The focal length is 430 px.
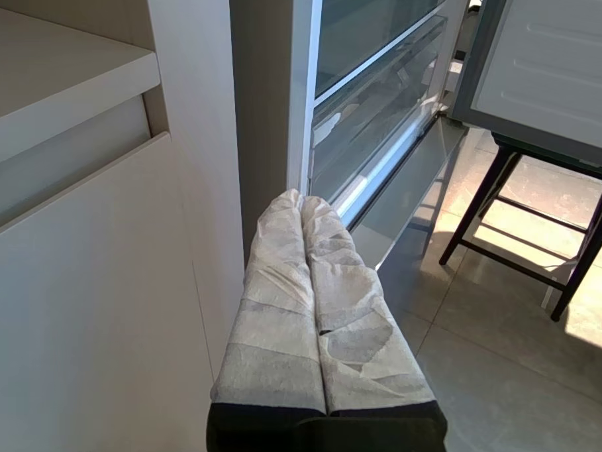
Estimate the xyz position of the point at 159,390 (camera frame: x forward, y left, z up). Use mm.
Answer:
(399, 137, -159)

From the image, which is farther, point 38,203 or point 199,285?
point 199,285

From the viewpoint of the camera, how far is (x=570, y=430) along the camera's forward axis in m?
1.194

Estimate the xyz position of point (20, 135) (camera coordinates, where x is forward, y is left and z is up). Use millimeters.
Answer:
(202, 140, 45)

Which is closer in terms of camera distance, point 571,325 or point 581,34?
point 581,34

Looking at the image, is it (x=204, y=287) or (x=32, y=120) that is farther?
(x=204, y=287)

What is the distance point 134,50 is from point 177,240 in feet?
0.489

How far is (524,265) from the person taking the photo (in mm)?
1595

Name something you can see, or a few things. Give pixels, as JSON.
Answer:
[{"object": "pale shelf", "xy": [4, 102]}]

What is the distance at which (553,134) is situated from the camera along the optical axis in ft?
2.490

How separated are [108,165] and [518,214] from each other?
6.083 ft

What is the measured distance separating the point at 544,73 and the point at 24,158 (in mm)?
762

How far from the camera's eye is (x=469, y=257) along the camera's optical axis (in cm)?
160.6

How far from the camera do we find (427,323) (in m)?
1.382

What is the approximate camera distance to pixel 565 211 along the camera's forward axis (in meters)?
1.871

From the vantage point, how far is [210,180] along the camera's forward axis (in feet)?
1.166

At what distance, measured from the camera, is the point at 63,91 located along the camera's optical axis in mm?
212

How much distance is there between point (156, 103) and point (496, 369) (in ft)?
4.340
